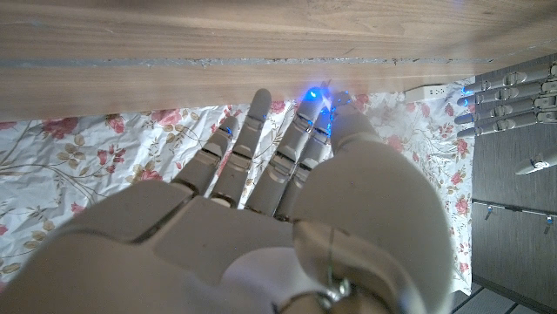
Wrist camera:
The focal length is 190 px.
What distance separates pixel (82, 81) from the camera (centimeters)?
About 25.2 cm
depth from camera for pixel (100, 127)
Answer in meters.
About 0.424 m
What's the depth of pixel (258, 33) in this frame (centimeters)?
About 20.9 cm
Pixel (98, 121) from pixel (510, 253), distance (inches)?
About 103.6 in
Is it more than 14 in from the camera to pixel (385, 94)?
Yes
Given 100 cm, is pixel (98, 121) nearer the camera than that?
Yes
